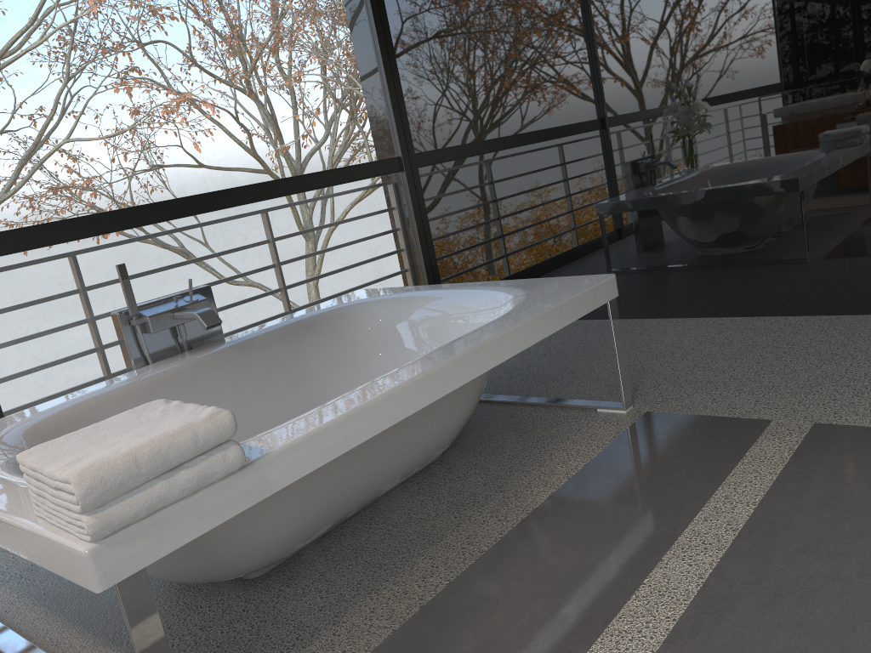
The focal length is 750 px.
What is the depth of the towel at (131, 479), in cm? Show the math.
Endpoints: (33, 505), (236, 426)
Real size: about 42.5 cm
Apparent size = sqrt((236 - 33)^2 + (505 - 426)^2) = 218 px
Distance = focal length * real size / apparent size = 750 * 42.5 / 218 = 146.2 cm
